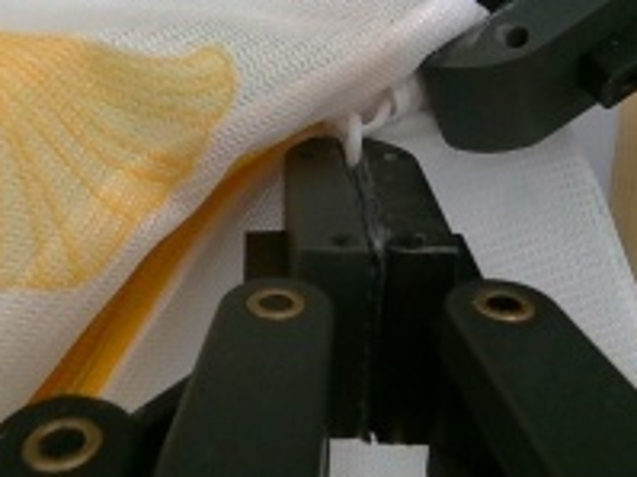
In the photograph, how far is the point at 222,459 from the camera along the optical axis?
0.181 ft

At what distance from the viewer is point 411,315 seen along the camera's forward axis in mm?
82

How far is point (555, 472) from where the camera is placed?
0.06 metres

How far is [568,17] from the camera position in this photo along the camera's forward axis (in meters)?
0.12

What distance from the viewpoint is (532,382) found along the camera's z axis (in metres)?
0.06

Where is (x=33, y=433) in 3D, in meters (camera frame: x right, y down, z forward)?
(-0.024, 0.016, 0.059)

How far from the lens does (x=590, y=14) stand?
0.385ft

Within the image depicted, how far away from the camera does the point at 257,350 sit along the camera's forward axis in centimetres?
6.6

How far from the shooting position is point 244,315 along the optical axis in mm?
71

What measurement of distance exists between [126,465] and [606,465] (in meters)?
0.04

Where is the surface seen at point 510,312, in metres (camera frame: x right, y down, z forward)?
(0.020, 0.007, 0.073)

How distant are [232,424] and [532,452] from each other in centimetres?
2.4

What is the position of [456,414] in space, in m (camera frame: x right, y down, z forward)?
(0.014, 0.018, 0.075)

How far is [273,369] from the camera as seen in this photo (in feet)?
0.21
